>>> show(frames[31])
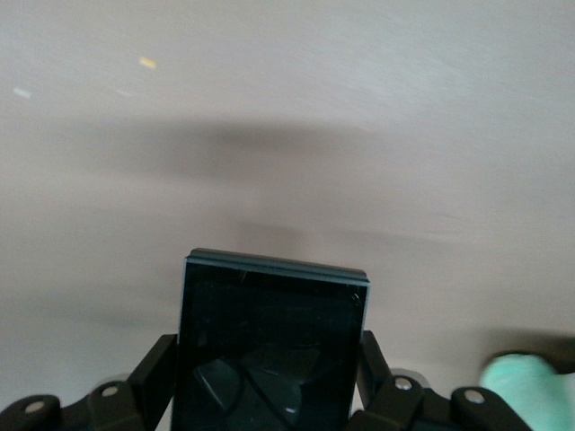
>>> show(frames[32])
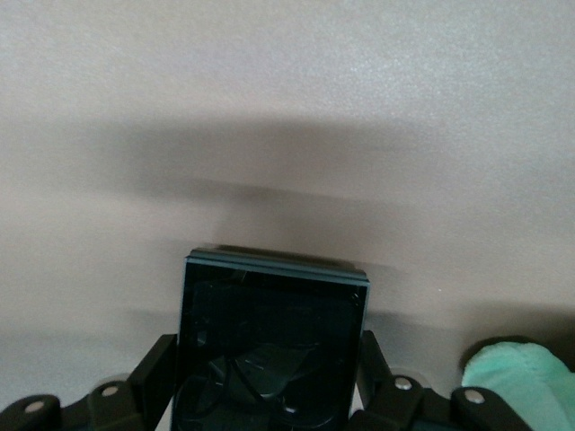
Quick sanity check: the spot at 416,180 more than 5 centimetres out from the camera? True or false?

True

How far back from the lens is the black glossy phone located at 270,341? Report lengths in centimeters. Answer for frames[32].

13.4

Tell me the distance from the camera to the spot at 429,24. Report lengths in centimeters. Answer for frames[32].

11.5

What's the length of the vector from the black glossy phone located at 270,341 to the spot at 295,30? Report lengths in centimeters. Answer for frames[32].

11.4

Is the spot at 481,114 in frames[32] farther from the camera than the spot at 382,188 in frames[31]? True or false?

False

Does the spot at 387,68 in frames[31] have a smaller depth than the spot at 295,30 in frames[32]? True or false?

False

